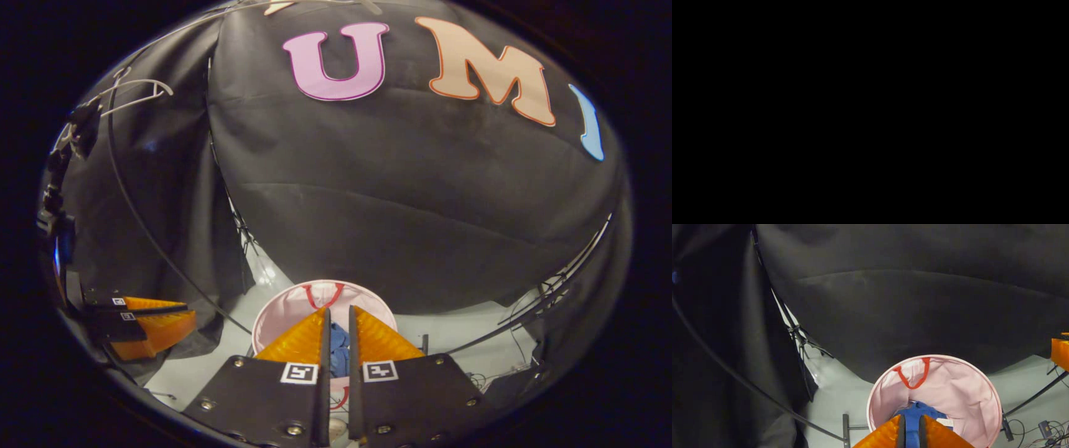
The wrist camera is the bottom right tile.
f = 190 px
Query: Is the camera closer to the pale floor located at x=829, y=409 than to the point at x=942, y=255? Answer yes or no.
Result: no
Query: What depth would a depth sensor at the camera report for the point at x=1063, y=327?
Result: 35 centimeters
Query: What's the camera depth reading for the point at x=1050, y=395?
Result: 57 centimeters
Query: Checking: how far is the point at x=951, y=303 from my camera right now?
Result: 50 centimeters
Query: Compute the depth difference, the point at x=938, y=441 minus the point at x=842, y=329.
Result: -58 centimeters
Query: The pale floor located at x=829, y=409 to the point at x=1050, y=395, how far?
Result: 118 centimeters
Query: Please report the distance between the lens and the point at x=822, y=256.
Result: 49 centimeters
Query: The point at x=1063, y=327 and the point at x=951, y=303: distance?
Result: 38 centimeters
